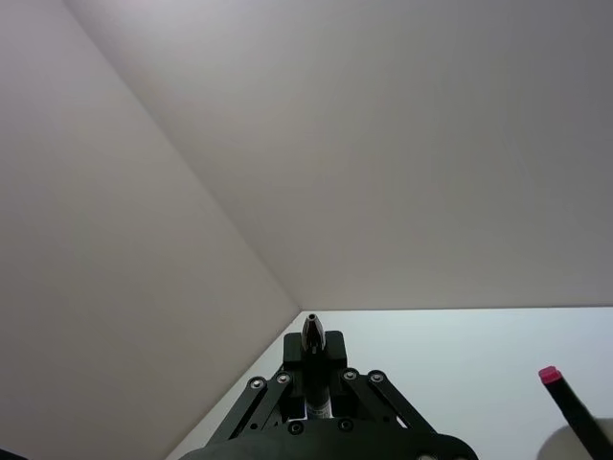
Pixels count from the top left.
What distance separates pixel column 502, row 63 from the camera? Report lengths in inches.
about 14.6 in

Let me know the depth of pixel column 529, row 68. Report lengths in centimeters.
about 35.9 cm

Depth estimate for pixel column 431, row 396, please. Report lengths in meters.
about 0.520 m

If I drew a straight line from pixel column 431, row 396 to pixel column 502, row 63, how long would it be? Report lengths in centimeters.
about 42.3 cm

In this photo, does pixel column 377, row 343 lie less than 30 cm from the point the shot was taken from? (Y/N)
N

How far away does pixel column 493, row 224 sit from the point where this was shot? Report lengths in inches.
about 19.7 in

